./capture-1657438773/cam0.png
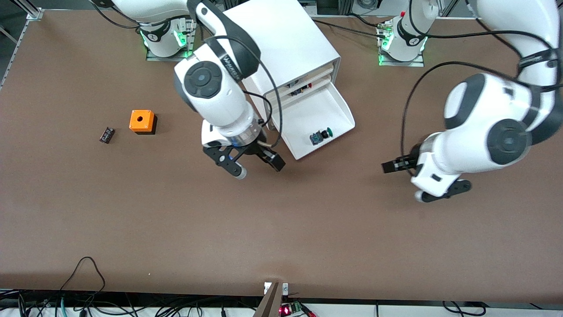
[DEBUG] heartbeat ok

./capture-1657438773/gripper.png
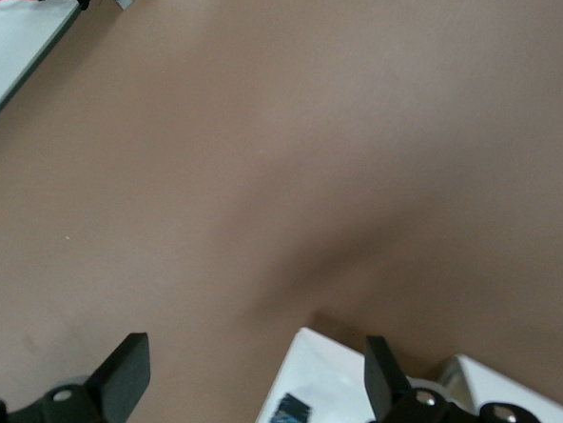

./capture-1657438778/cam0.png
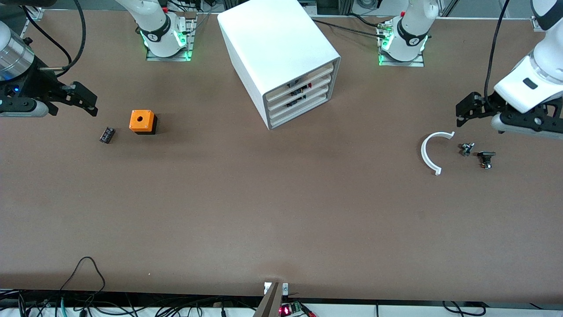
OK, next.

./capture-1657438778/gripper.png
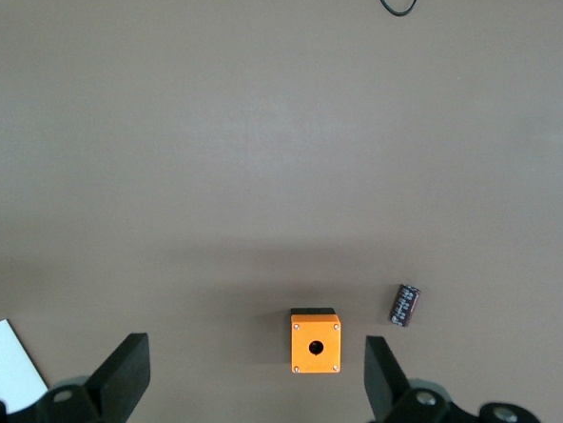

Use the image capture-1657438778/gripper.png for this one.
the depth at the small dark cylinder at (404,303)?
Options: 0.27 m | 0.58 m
0.58 m
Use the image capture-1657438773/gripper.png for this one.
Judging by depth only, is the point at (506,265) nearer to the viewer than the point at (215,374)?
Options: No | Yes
Yes
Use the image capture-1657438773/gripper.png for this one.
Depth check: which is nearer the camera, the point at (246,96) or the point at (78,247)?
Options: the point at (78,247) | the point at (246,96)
the point at (246,96)
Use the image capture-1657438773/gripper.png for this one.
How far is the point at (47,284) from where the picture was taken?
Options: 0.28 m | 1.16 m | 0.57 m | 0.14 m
0.57 m
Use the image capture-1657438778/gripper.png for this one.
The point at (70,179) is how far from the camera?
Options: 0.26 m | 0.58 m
0.58 m
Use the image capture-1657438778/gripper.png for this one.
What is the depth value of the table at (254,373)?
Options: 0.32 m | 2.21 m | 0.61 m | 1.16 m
0.61 m
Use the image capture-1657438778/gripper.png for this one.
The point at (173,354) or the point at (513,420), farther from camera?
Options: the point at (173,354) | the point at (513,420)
the point at (173,354)
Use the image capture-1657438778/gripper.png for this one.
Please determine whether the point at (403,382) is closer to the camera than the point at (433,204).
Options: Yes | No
Yes
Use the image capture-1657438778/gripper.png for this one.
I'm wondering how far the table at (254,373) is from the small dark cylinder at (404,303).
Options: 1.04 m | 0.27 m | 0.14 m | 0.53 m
0.27 m
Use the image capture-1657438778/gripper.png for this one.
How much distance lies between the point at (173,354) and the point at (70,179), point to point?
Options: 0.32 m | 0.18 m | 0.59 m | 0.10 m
0.32 m
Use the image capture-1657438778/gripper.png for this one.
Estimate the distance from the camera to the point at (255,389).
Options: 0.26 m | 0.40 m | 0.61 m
0.61 m
